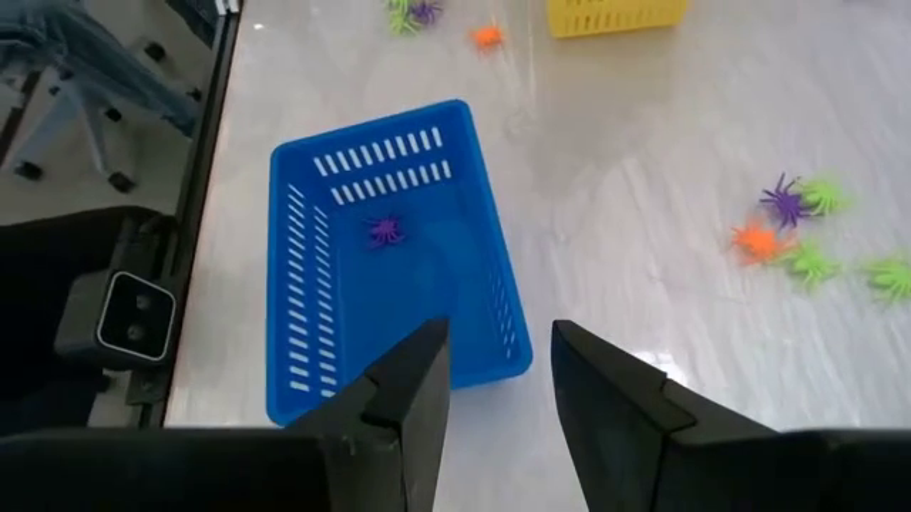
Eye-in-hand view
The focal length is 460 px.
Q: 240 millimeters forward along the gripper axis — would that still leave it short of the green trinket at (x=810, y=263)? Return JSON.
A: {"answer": false}
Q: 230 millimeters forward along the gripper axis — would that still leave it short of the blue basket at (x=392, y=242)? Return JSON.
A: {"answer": false}
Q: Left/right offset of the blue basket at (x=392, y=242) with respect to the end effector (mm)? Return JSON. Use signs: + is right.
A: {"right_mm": -55}
